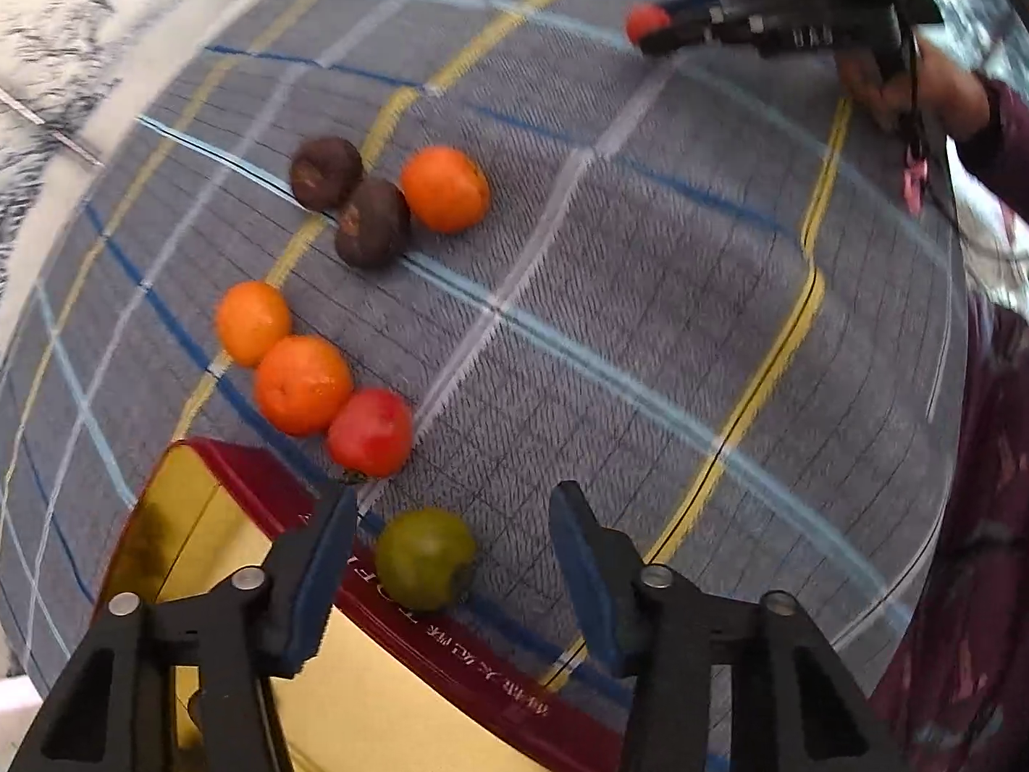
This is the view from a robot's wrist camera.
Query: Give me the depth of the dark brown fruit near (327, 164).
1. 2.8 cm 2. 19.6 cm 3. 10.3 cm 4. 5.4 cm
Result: 2.
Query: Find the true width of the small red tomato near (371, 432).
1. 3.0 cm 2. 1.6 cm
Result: 1.
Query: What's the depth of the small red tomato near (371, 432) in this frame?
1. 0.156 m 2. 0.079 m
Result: 1.
